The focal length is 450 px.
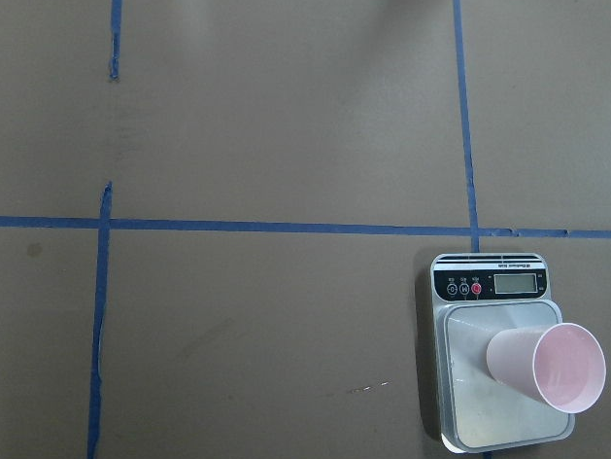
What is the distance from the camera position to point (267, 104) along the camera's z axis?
1.613ft

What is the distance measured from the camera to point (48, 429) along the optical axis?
0.400 meters

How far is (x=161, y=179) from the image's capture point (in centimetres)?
45.5

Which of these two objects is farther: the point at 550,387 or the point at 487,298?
the point at 487,298

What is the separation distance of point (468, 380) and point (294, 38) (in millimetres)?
413

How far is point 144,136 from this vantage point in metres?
0.457

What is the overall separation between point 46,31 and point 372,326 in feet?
1.467

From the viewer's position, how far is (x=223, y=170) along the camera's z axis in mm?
470

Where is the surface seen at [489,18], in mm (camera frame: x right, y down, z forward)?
(233, -268, 574)

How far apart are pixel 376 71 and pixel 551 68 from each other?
9.64 inches

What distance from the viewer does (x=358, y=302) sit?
0.481 metres

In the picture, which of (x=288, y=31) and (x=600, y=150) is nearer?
(x=288, y=31)

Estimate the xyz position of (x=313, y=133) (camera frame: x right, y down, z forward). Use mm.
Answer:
(9, -105, 499)

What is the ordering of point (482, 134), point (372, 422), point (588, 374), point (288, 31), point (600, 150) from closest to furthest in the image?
point (588, 374) < point (372, 422) < point (288, 31) < point (482, 134) < point (600, 150)

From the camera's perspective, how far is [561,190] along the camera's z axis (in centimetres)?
56.1

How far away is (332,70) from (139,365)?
372 mm

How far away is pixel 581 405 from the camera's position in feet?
1.308

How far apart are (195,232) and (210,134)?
0.104 metres

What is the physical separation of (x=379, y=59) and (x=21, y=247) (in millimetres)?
425

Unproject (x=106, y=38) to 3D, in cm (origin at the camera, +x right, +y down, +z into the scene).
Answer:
(-20.4, -19.5, 46.4)

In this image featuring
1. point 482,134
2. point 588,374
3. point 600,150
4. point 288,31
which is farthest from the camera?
point 600,150

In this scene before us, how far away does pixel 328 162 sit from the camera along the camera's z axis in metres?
0.498

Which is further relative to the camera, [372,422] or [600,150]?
[600,150]
